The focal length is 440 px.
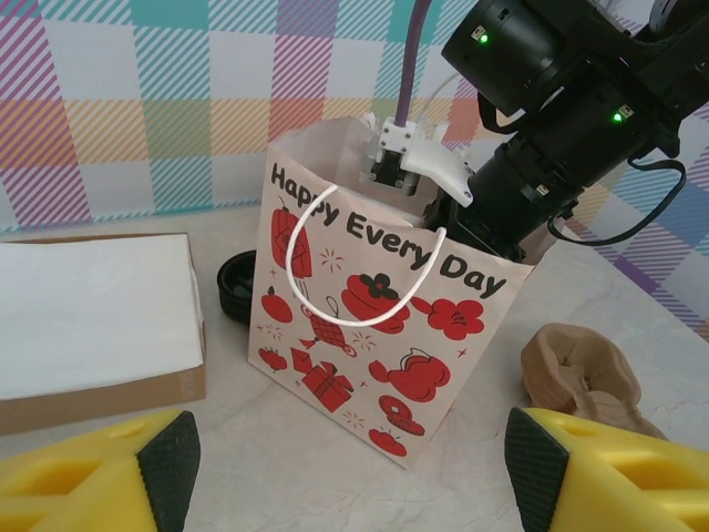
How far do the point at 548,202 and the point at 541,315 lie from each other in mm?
414

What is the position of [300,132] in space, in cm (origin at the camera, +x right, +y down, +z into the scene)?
(-3.8, -10.9, 35.0)

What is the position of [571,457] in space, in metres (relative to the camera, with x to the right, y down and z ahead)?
(0.036, 0.030, 0.069)

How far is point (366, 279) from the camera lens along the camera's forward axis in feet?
1.02

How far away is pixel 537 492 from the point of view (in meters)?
0.08

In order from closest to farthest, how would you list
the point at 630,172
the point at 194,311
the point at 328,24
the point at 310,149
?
the point at 310,149, the point at 194,311, the point at 328,24, the point at 630,172

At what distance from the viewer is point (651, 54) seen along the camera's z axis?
8.77 inches

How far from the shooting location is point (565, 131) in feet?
0.85

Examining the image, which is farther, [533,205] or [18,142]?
[18,142]

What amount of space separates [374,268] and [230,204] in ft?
1.60

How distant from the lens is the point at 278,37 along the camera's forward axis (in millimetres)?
586

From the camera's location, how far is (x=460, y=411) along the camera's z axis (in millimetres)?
494

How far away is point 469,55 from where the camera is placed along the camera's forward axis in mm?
252

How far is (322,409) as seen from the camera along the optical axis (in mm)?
451

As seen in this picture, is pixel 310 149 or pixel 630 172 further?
pixel 630 172

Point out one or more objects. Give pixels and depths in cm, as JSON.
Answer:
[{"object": "paper bag", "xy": [372, 331], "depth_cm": 34.0}]

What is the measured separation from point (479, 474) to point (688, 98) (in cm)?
37.2

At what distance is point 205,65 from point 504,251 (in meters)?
0.48
